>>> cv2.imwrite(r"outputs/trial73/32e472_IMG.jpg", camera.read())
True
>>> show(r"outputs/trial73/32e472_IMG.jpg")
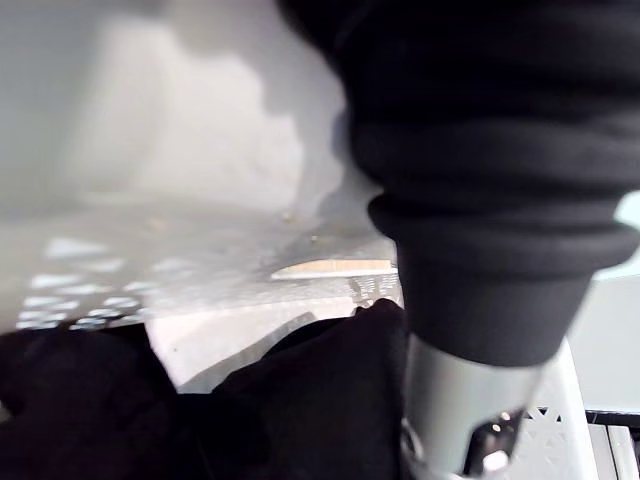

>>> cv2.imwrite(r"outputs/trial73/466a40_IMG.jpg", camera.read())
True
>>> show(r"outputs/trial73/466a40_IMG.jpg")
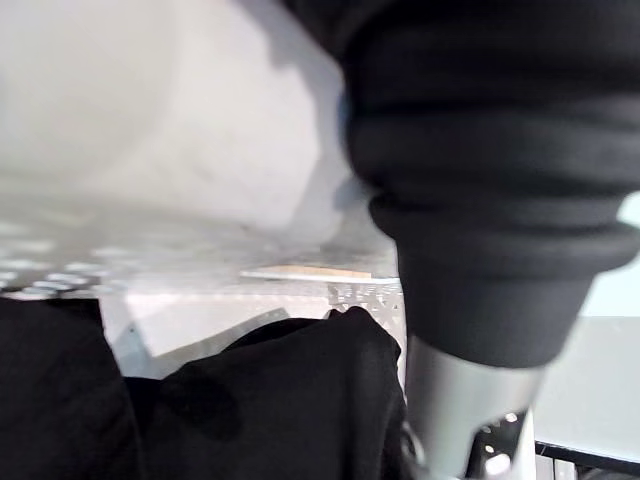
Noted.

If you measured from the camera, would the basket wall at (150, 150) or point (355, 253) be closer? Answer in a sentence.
Comparing the basket wall at (150, 150) and point (355, 253), the smaller distance from the camera belongs to the basket wall at (150, 150).

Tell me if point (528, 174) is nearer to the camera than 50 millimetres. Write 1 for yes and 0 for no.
1

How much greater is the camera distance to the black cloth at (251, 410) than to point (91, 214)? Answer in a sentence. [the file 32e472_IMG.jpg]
How much farther the black cloth at (251, 410) is than point (91, 214) from the camera: 86 millimetres.

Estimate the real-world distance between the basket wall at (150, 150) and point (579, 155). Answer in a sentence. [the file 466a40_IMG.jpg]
The distance of the basket wall at (150, 150) from point (579, 155) is about 55 millimetres.

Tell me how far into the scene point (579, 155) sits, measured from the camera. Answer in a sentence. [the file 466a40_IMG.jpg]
The camera is separated from point (579, 155) by 36 millimetres.

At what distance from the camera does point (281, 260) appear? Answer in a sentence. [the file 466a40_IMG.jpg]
The distance between the lens and point (281, 260) is 107 millimetres.

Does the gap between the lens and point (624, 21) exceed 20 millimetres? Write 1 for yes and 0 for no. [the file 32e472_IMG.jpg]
1

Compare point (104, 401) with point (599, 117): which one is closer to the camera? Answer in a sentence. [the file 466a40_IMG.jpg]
Measured from the camera, the closer of point (104, 401) and point (599, 117) is point (599, 117).

